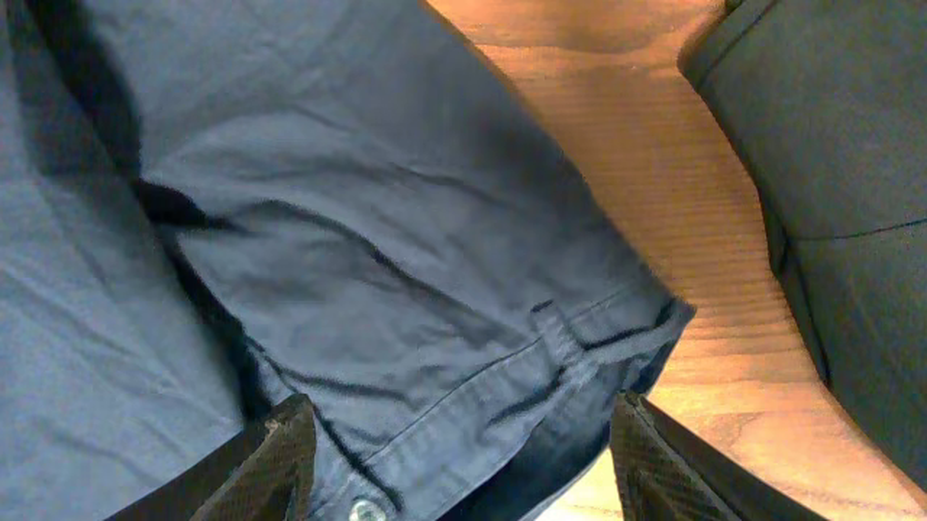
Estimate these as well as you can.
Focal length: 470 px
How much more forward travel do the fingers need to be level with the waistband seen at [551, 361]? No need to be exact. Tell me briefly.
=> That'd be 115 mm.
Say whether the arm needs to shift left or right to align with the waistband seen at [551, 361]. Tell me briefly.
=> Hmm, right.
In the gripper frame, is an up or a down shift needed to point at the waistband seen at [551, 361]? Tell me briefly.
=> The gripper should go down.
